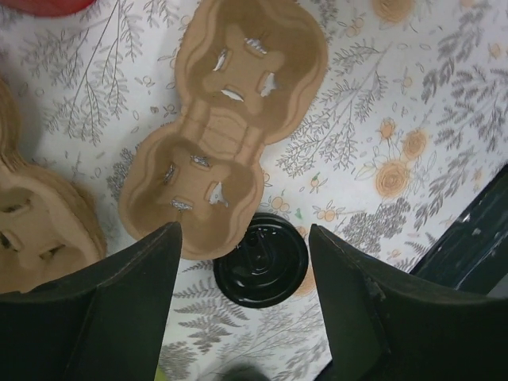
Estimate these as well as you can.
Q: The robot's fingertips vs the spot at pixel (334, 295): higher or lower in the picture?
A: Higher
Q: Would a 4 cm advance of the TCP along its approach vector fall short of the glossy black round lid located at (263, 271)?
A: Yes
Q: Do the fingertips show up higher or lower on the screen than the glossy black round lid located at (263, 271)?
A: Higher
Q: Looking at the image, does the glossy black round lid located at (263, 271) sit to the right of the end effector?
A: Yes
